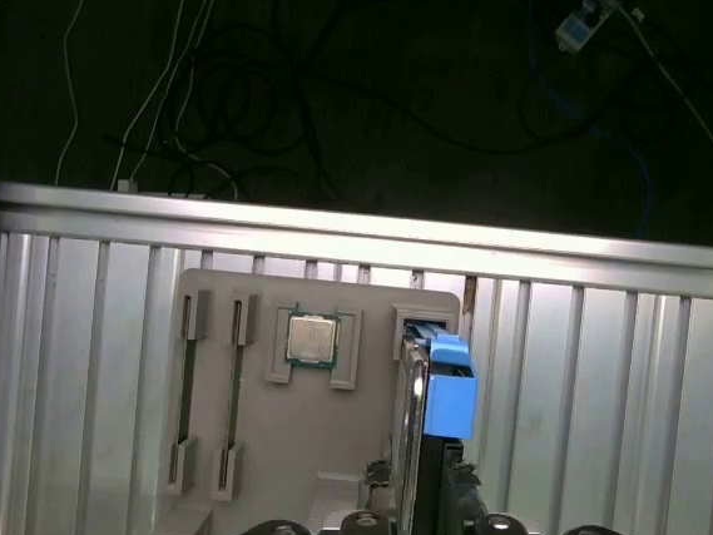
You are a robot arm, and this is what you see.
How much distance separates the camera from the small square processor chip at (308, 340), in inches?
13.8
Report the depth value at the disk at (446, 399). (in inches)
8.2
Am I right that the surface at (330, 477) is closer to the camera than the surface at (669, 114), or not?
Yes.
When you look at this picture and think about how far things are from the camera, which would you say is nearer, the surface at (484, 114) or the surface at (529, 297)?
surface at (529, 297)
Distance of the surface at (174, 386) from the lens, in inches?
14.3
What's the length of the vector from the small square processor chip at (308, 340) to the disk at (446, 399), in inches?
6.3
